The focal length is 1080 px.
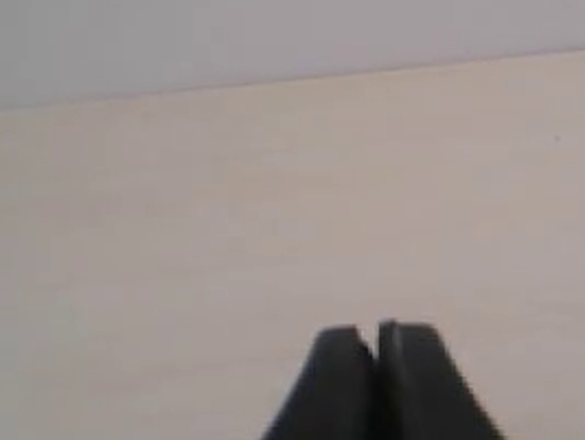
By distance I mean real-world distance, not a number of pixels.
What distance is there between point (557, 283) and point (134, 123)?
0.306 m

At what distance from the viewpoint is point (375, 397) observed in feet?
0.326

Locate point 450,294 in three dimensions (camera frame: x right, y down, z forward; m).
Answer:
(0.072, 0.034, 0.496)

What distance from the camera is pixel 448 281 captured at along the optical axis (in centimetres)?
50.6

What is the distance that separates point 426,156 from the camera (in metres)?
0.612

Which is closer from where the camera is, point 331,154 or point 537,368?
point 537,368

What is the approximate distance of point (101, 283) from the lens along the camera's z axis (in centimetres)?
53.5

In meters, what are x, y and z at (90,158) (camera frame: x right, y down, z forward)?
(-0.119, -0.037, 0.650)

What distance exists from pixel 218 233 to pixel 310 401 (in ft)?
1.529

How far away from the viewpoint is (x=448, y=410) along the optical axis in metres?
0.096

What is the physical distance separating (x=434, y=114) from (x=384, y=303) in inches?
7.71

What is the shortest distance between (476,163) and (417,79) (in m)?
0.123

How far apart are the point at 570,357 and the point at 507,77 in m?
0.287

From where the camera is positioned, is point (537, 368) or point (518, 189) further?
point (518, 189)

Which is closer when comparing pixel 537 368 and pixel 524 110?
pixel 537 368

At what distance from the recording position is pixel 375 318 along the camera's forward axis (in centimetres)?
48.8

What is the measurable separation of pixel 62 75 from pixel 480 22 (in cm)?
27.7

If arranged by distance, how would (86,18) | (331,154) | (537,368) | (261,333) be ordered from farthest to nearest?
(86,18) → (331,154) → (261,333) → (537,368)

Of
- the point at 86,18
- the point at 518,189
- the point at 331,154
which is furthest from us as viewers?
the point at 86,18

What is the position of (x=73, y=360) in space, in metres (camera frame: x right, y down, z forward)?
(-0.095, 0.060, 0.485)

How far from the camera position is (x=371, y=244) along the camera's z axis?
0.540m

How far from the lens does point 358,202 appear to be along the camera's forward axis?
1.885ft

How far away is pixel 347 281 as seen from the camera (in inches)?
20.27
